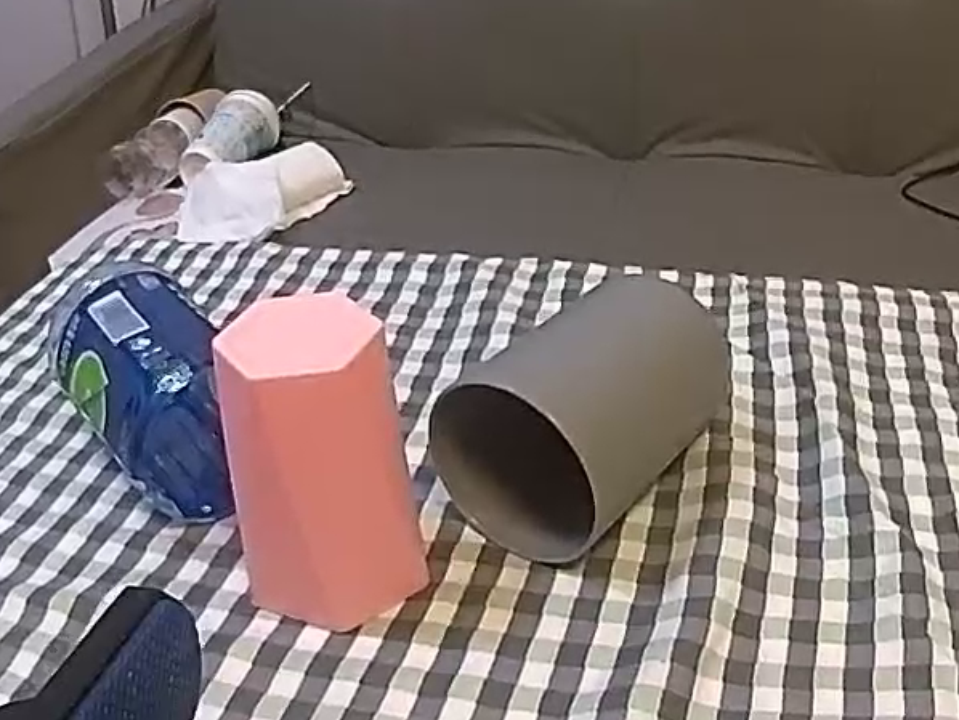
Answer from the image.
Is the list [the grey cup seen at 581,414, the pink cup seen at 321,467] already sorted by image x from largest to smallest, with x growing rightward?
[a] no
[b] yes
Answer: b
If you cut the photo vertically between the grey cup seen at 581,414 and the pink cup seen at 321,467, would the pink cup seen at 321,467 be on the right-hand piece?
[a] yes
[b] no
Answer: b
